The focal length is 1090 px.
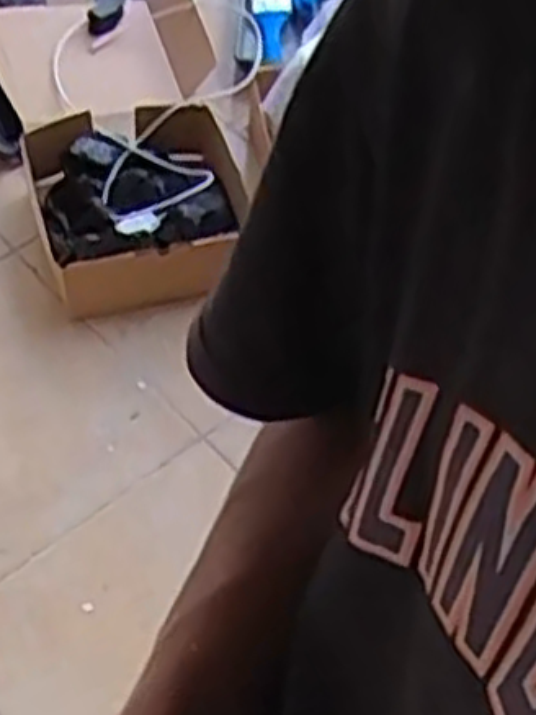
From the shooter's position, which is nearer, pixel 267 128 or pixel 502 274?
pixel 502 274

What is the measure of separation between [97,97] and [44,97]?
0.261ft

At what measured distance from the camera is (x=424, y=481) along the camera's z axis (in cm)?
30.8

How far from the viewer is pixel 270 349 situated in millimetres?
404

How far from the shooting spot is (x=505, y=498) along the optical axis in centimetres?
27.0

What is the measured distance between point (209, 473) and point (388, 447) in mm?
1049

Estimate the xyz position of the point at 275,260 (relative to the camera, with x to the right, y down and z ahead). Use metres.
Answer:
(0.002, -0.033, 0.388)

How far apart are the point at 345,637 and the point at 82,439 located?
3.299ft

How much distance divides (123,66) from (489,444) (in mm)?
1544

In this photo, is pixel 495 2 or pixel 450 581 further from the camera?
pixel 450 581

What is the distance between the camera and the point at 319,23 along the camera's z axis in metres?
1.753

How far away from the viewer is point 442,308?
0.954 feet

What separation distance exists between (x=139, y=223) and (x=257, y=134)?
26.0 cm

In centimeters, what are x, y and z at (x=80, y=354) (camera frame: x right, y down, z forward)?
(-24.9, -0.4, 144.4)

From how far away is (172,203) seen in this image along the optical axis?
1.486m

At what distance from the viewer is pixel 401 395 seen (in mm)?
308

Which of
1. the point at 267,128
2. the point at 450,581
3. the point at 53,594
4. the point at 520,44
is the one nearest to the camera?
the point at 520,44

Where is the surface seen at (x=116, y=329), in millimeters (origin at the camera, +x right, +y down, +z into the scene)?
(-202, -37, 1454)

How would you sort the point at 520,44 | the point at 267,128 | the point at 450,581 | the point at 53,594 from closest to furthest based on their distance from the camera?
1. the point at 520,44
2. the point at 450,581
3. the point at 53,594
4. the point at 267,128

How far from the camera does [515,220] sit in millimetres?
263

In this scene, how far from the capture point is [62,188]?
1470mm

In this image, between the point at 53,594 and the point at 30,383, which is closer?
the point at 53,594

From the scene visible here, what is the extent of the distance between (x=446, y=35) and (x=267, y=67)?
56.46 inches
